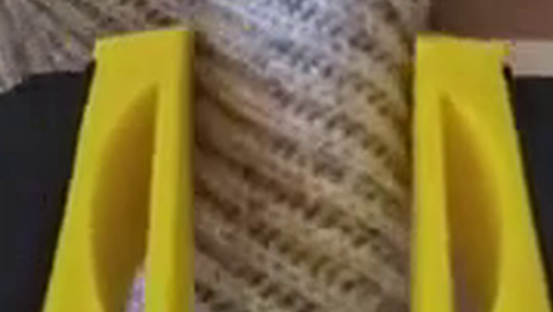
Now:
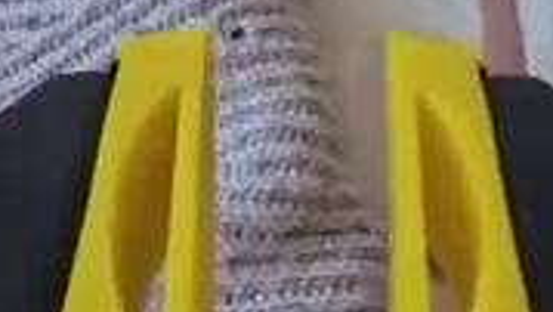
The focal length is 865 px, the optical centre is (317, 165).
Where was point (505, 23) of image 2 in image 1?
out of view
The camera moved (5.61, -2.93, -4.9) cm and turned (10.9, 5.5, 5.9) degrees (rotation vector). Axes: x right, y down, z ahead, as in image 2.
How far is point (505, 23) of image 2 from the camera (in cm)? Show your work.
Same point in image 1: out of view, so can't triangulate
Depth ~ 26.2 cm
